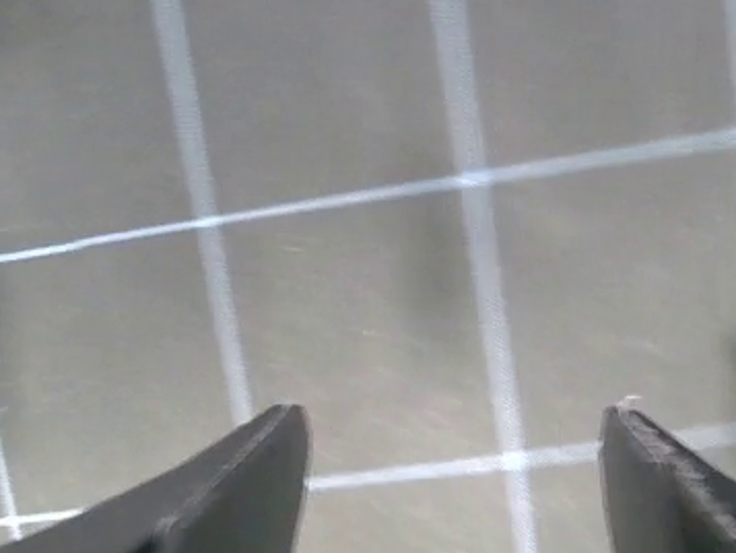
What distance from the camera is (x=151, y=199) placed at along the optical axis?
32.6 centimetres

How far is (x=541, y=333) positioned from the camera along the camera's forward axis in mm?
299

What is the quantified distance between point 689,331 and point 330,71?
164mm

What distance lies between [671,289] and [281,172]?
0.500ft

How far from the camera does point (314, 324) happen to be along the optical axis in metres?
0.317

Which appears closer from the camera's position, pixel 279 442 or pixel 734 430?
pixel 279 442

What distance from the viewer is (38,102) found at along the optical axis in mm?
332

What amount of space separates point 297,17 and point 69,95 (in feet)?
0.311

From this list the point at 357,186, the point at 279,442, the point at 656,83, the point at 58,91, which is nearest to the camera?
the point at 279,442

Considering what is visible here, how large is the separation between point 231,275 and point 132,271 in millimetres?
40

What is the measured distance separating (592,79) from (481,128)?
0.044 meters

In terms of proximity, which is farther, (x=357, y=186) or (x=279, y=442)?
(x=357, y=186)

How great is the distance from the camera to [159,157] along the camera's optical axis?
12.76 inches

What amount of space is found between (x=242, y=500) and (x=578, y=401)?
0.216 meters

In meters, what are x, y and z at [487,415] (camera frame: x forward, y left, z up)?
(0.306, -0.046, -0.054)

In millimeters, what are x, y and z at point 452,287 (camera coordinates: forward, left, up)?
(305, -32, -5)

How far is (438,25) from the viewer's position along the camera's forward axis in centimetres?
29.8

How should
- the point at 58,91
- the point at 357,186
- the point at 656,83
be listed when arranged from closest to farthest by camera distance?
1. the point at 656,83
2. the point at 357,186
3. the point at 58,91

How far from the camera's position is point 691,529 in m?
0.085

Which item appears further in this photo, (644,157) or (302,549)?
(302,549)

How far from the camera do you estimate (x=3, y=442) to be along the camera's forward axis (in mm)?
348

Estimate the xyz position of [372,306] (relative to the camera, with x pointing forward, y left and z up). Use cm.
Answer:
(31.2, -0.2, -1.2)

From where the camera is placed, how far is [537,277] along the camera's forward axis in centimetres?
29.8
